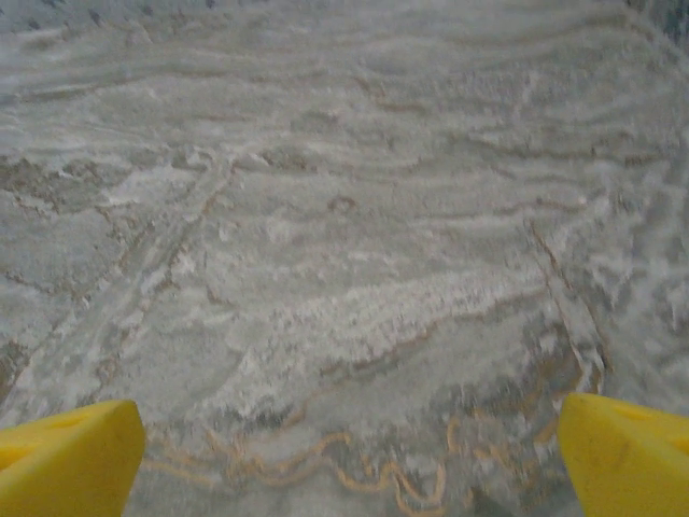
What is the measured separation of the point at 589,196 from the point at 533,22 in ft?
0.556

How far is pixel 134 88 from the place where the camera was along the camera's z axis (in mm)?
297

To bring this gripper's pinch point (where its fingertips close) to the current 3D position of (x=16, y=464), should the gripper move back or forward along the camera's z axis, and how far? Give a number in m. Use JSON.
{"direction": "back", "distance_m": 0.026}

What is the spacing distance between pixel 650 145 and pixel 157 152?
0.916 ft

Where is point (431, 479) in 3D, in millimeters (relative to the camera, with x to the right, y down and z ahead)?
(29, 76, 143)

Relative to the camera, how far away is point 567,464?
0.093m

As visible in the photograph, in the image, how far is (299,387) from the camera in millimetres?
167

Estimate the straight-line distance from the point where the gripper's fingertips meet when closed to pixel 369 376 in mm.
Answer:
74

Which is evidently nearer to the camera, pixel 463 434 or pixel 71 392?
pixel 463 434

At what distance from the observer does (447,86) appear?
10.41 inches

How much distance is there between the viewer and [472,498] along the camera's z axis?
13.9cm

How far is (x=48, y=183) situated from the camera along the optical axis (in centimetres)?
24.8

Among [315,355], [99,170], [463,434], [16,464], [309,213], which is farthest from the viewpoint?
[99,170]

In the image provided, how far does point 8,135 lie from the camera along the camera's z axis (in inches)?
11.03

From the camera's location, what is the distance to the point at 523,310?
17.5 centimetres

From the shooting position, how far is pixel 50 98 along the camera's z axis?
301 mm

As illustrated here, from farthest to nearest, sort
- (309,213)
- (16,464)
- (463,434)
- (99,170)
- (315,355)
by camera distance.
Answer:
(99,170) → (309,213) → (315,355) → (463,434) → (16,464)

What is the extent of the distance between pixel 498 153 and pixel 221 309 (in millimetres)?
164

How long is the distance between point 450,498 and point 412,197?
0.134 m

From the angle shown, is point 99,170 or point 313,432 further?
point 99,170

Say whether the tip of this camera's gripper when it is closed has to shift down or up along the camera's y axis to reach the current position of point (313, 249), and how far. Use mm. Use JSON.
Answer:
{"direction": "up", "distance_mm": 40}

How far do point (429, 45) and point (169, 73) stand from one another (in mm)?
188

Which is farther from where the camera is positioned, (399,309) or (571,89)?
(571,89)

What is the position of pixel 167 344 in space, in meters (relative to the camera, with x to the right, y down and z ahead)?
(-0.079, 0.038, 0.184)

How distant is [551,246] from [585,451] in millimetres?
122

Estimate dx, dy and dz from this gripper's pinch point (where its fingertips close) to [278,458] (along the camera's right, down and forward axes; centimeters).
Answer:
(-2.6, 3.7, 5.8)

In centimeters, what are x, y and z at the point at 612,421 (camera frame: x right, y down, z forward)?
(4.9, 3.0, 7.7)
